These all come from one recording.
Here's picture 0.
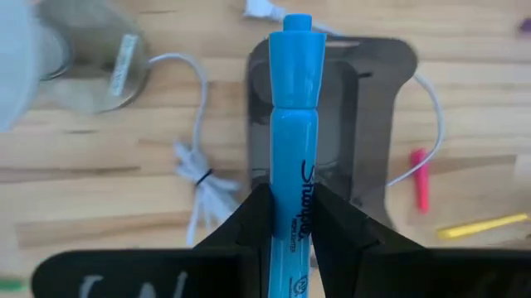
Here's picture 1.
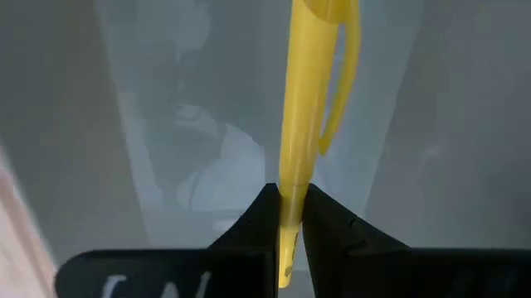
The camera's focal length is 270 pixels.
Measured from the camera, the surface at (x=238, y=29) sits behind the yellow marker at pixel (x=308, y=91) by 3.4 cm.
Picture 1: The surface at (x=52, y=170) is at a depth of 13.0 cm.
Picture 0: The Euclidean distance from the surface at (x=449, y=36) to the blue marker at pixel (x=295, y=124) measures 31.1 cm.
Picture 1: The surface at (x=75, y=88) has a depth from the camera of 11.3 cm.
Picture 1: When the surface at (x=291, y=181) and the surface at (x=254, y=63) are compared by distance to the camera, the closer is the surface at (x=291, y=181).
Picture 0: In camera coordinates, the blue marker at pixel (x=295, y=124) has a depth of 8.5 cm.
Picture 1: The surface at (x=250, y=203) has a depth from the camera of 14.9 cm.
